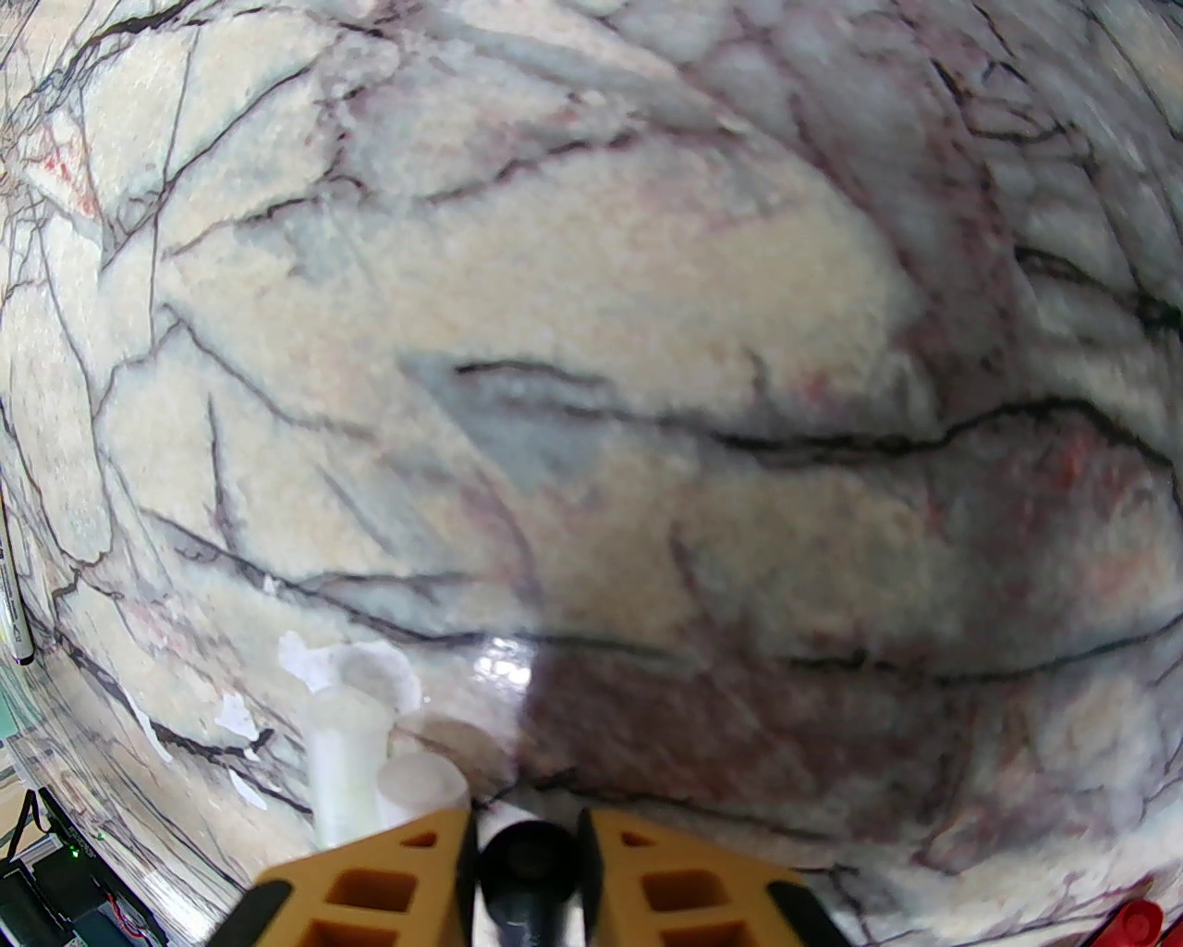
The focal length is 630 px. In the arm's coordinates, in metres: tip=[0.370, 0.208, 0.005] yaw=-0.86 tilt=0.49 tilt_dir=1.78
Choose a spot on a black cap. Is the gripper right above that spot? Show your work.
Black cap: pixel (528, 864)
Going straight down, the gripper lands at: (555, 776)
Gap right in the image ≈ 0.000 m
Gap up in the image ≈ -0.011 m
Image right, in the arm's axes = (cos(yaw), sin(yaw)) = (cos(-0.86), sin(-0.86)) = (0.652, -0.758)
Image up, in the arm's axes = (-sin(yaw), cos(yaw)) = (0.758, 0.652)
Move = gap right × image right + gap up × image up = 0.000 × (0.652, -0.758) + (-0.011) × (0.758, 0.652) = (-0.008, -0.007) m
Target = tip + move = (0.370, 0.208) + (-0.008, -0.007) = (0.362, 0.201) m
Distance to move = √((-0.008)² + (-0.007)²) = 0.011 m
Lined up (within 0.02 m)? 0.011 < 0.02, so yes
